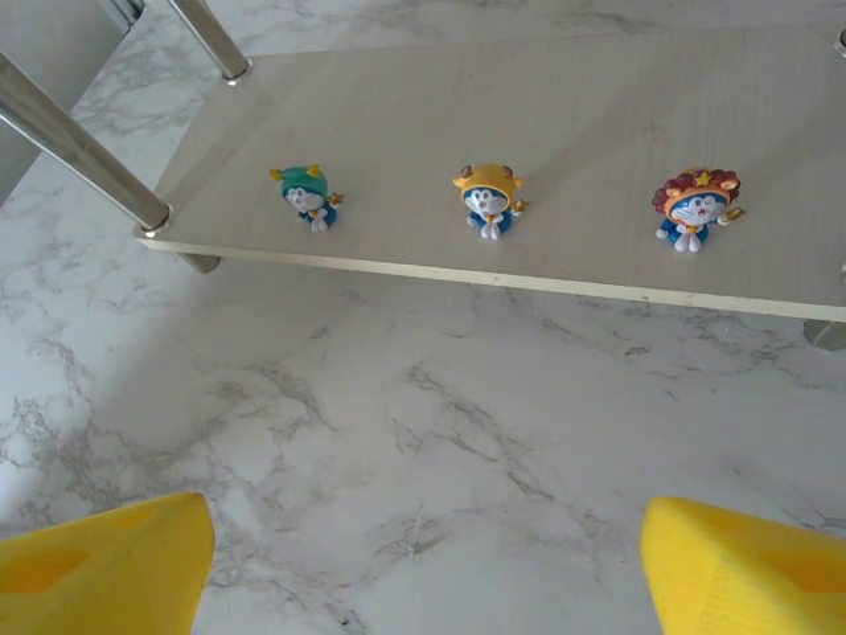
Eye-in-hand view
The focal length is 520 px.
How far should I advance the hand so its fingertips are level with the silver shelf leg at (28, 109)?
About 256 mm.

how much do we shift the wrist sideways to center the fingers on the silver shelf leg at (28, 109)
Left 235 mm.

